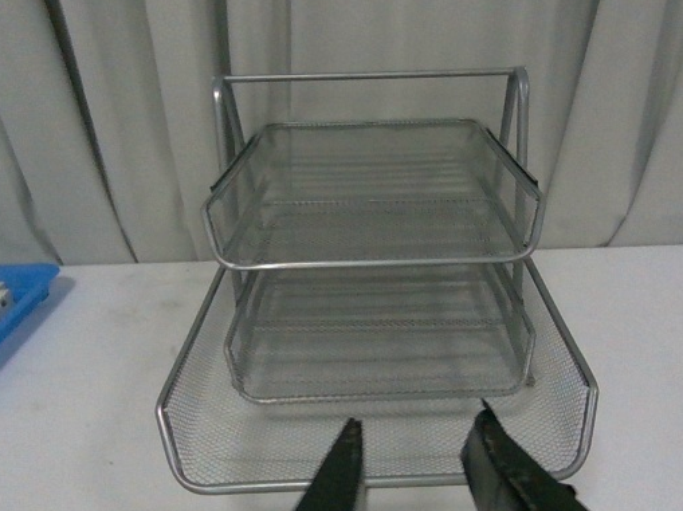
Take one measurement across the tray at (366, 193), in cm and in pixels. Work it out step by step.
Actual span ~ 26.3 cm
Opposite edges: (208, 198), (537, 188)
Span in pixels = sqrt((537 - 208)**2 + (198 - 188)**2) = 329 px
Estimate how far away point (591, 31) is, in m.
0.586
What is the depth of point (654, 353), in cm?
55.7
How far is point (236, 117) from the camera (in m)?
0.565
